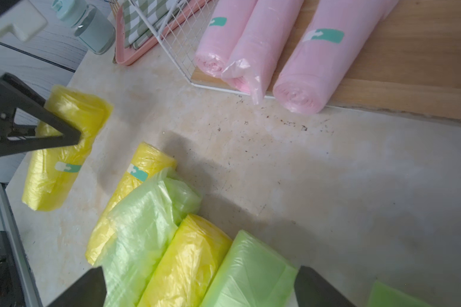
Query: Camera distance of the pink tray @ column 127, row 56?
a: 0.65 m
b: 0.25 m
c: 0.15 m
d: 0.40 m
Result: d
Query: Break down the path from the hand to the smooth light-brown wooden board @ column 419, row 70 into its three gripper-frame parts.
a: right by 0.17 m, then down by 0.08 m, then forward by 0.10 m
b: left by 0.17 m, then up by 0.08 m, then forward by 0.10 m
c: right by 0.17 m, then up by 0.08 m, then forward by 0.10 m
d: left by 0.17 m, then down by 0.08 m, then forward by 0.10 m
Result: c
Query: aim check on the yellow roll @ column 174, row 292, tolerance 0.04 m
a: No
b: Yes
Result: a
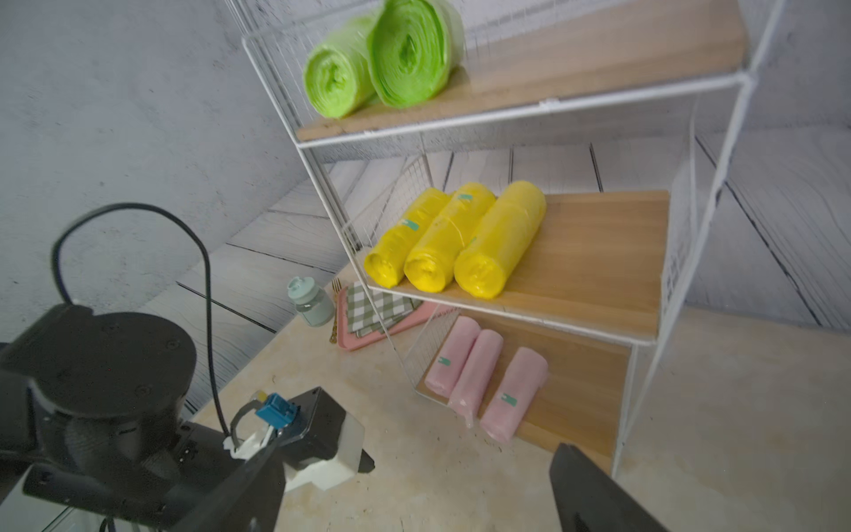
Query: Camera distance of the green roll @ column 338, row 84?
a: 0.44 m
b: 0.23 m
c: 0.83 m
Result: b
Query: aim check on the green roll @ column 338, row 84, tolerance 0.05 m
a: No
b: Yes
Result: a
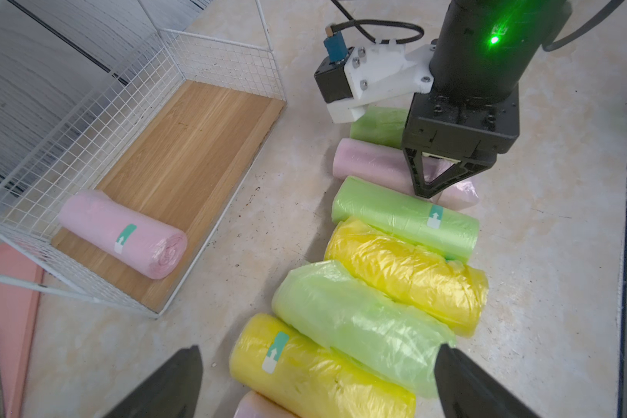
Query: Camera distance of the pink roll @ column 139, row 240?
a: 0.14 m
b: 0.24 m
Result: b
